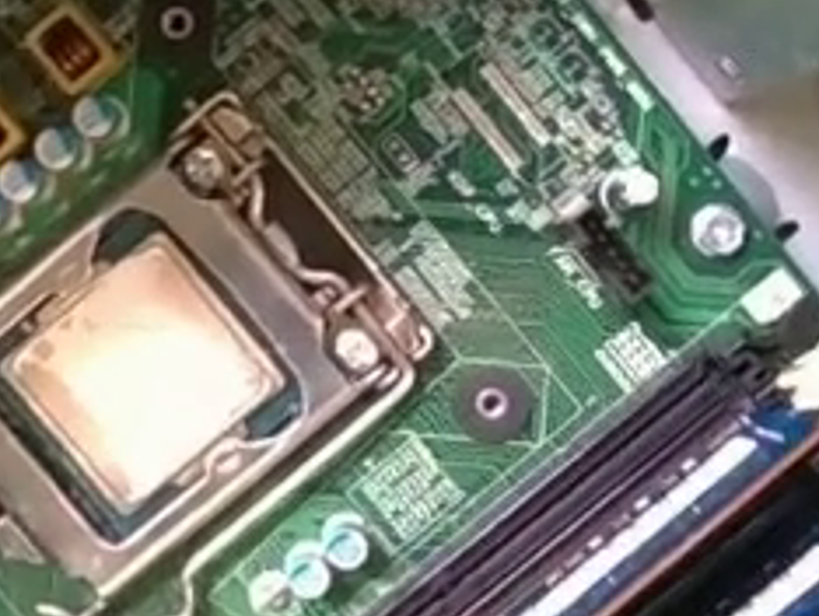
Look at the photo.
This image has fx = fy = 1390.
How wide do my fingers need to spread to hold the processor chip seen at [145, 369]? In mm, please.
32 millimetres

Let me know the depth of the green motherboard. In mm, please.
207 millimetres

Could you estimate how far the processor chip seen at [145, 369] is from the camera? In mm, please.
208 millimetres

